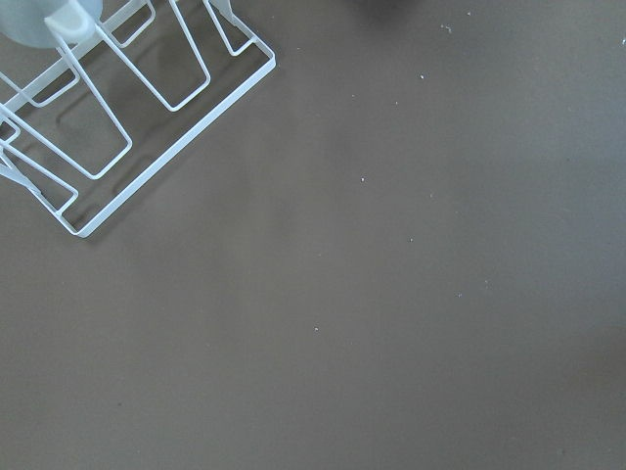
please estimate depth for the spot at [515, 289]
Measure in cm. The spot at [515, 289] sits about 37.9 centimetres away.
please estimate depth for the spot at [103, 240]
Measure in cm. The spot at [103, 240] sits about 37.8 centimetres away.
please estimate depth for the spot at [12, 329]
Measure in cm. The spot at [12, 329] sits about 36.3 centimetres away.
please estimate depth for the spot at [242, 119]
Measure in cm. The spot at [242, 119] sits about 39.9 centimetres away.
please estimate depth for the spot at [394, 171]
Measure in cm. The spot at [394, 171] sits about 39.4 centimetres away.
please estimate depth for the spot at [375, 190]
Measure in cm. The spot at [375, 190] sits about 39.1 centimetres away.
